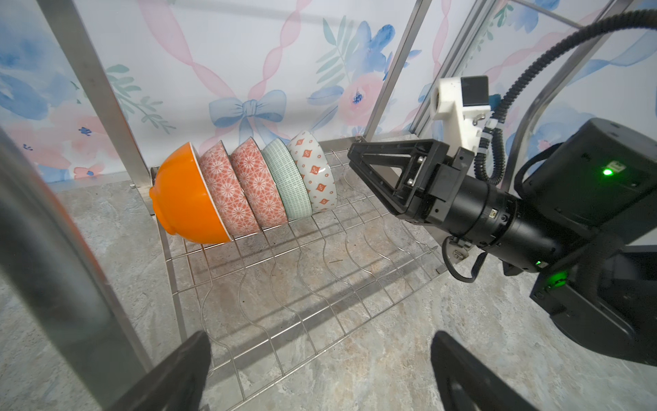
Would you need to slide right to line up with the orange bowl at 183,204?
no

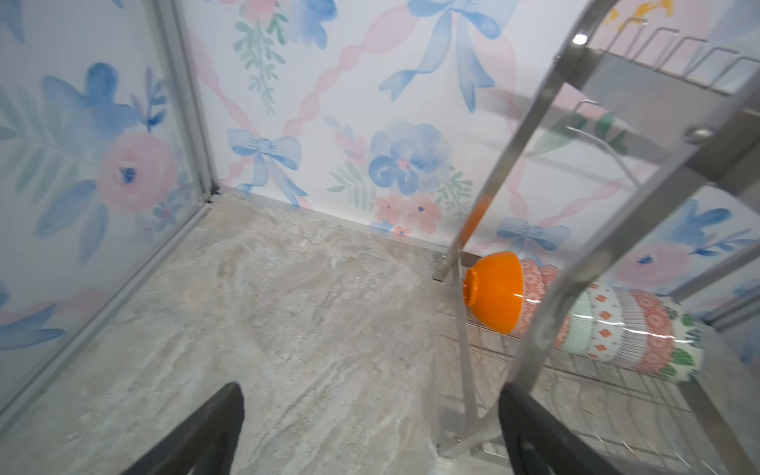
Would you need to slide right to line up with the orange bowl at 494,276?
yes

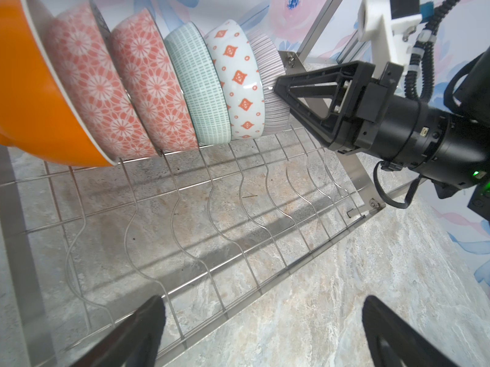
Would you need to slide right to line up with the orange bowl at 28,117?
no

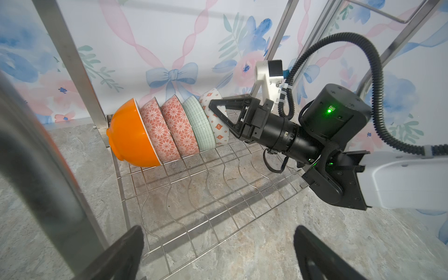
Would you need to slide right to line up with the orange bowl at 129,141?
no

